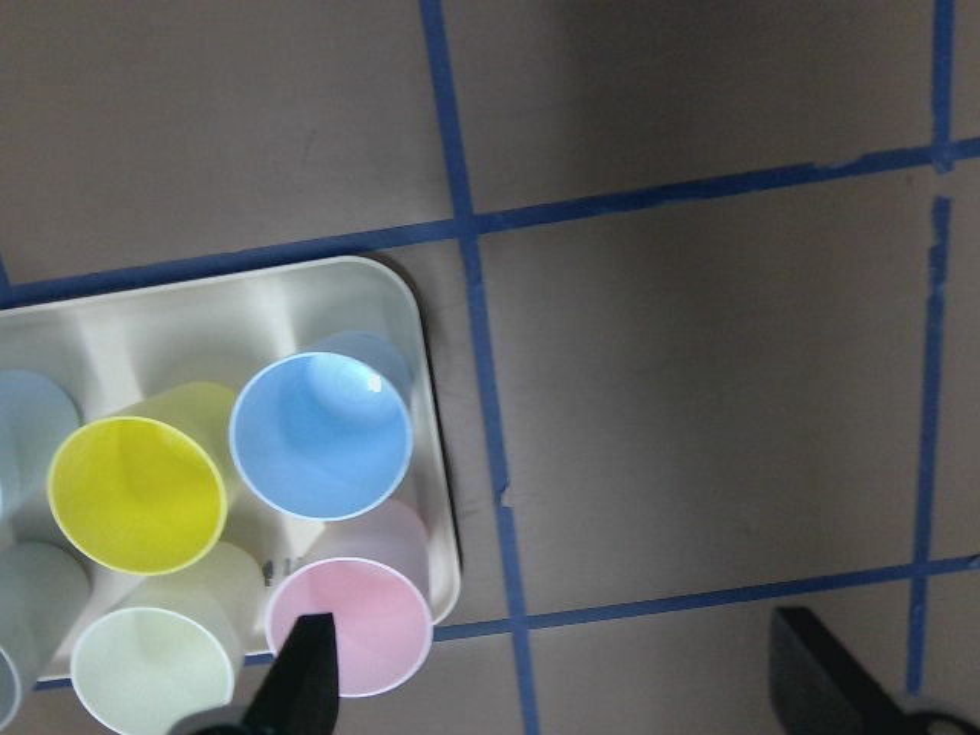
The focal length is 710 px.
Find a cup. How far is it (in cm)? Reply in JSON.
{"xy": [141, 481], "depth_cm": 34.7}
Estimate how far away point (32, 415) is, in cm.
34.1
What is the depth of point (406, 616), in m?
0.34
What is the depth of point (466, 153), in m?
0.35
